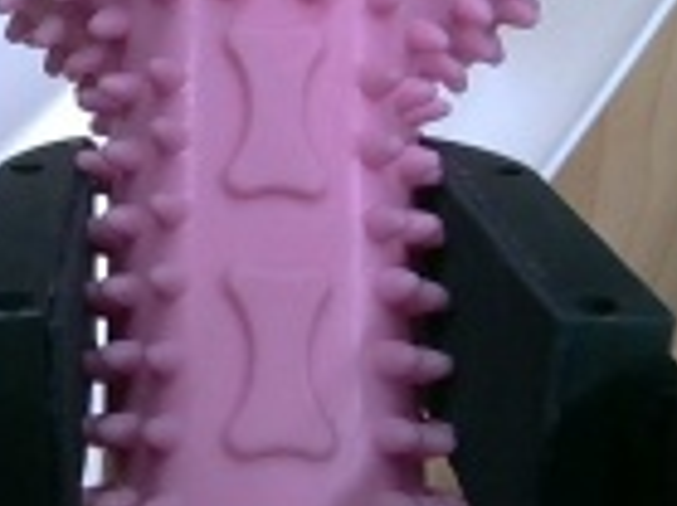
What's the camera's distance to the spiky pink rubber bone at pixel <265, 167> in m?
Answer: 0.085 metres
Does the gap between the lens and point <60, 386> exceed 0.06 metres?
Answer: yes
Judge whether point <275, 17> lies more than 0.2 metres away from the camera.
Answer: no
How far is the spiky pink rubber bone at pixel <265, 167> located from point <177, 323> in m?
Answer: 0.014 metres
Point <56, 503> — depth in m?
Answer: 0.077 metres
